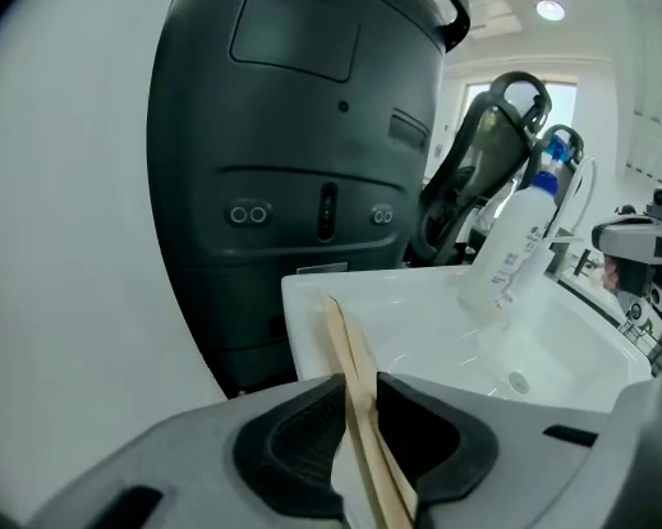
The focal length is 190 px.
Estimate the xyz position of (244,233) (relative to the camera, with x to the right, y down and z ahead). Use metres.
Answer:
(-0.121, -0.044, 0.262)

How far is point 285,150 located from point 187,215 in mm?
151

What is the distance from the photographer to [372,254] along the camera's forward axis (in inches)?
15.27

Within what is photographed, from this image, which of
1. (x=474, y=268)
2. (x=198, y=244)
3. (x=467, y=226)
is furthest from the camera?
(x=467, y=226)

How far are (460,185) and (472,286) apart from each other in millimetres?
591

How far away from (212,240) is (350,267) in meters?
0.24

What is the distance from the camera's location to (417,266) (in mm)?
739

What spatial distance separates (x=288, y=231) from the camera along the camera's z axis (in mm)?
288

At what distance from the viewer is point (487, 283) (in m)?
0.20

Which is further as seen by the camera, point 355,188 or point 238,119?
point 355,188

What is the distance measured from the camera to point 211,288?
0.28m

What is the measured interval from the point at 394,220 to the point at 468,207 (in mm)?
495

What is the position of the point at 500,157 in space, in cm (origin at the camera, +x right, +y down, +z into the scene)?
(60.3, -40.8, 50.6)

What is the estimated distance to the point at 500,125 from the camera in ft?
1.31

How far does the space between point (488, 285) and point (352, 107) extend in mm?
307

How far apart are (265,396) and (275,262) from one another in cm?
24.0

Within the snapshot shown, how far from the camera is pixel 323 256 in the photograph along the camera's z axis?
33.5cm

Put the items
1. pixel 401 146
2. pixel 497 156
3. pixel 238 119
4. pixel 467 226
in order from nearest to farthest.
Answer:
pixel 238 119
pixel 401 146
pixel 497 156
pixel 467 226

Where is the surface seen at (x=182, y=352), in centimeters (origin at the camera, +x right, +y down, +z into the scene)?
(-19.5, 10.8, 20.5)

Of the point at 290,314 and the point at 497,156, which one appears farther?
the point at 497,156

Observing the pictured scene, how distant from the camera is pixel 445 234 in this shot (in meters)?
0.68

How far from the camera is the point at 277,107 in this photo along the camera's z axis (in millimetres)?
202

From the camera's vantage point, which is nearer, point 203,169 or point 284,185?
point 203,169
